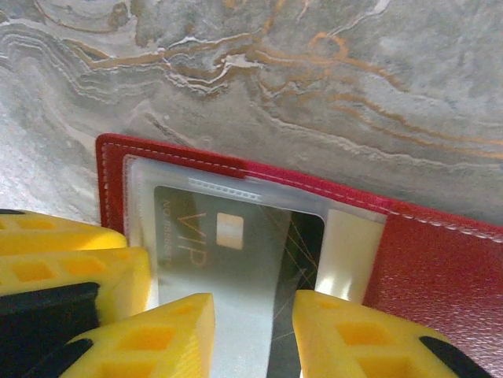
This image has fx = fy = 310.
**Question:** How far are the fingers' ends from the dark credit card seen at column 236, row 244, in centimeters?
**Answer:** ~2.0cm

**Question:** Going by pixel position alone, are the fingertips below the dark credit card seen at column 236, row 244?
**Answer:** yes

